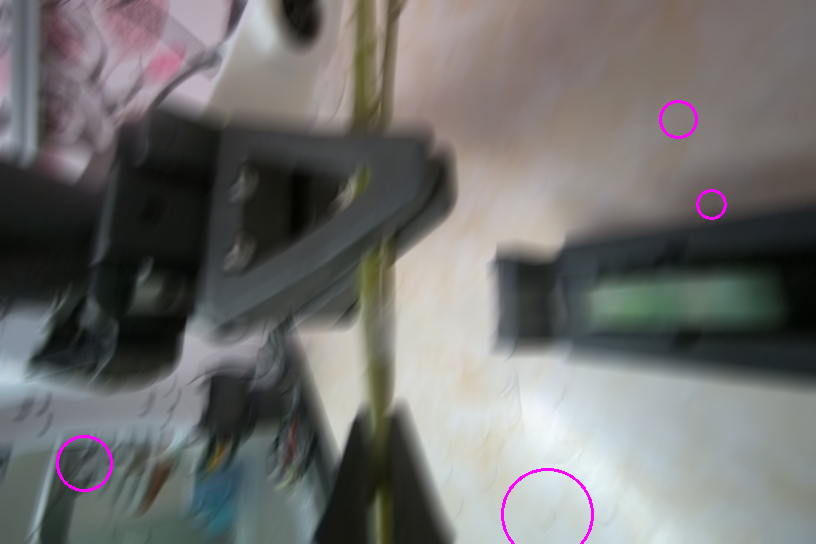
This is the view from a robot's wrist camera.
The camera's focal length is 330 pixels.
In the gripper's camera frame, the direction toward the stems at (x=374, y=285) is up.
